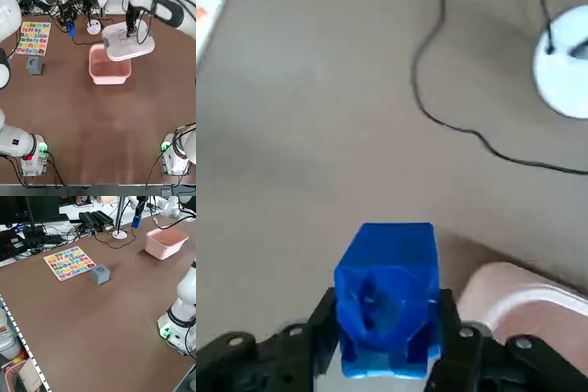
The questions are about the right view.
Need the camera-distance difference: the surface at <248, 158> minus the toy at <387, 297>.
Along the optical axis, the surface at <248, 158> is offset behind the toy at <387, 297> by 30.8 centimeters.
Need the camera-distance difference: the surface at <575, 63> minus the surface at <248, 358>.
Along the optical axis, the surface at <575, 63> is offset behind the surface at <248, 358> by 29.1 centimeters.
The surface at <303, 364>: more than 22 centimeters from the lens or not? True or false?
False.
